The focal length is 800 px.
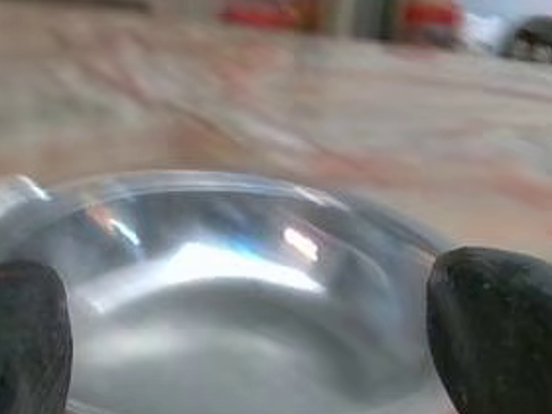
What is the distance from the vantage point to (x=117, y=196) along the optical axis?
1.046 ft

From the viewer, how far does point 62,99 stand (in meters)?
0.608

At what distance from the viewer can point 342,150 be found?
0.536 metres

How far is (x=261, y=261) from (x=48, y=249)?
0.086 meters

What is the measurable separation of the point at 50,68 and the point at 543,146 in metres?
0.412

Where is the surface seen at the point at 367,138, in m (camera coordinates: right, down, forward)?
(0.061, -0.046, 0.563)

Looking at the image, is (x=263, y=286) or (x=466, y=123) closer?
(x=263, y=286)

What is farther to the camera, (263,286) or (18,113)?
(18,113)

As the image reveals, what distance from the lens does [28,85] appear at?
640 mm

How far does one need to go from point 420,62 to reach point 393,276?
58.8 cm

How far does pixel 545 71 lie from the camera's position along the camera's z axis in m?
0.858

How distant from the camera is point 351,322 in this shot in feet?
0.981

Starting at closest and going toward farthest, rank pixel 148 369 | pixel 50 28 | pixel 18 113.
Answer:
pixel 148 369 → pixel 18 113 → pixel 50 28

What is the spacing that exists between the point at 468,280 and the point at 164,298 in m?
0.230

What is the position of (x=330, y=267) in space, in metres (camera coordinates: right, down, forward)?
(0.020, 0.024, 0.317)

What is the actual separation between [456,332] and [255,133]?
1.527 feet

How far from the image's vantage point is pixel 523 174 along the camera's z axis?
20.48 inches

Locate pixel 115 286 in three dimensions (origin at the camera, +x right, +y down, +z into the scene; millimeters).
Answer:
(-64, 32, 308)

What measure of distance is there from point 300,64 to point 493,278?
70.0 centimetres

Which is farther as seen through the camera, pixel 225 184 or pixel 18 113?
pixel 18 113

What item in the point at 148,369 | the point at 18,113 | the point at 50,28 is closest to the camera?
the point at 148,369

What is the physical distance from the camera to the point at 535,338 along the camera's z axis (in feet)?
0.268

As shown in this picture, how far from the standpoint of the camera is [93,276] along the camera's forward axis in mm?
304
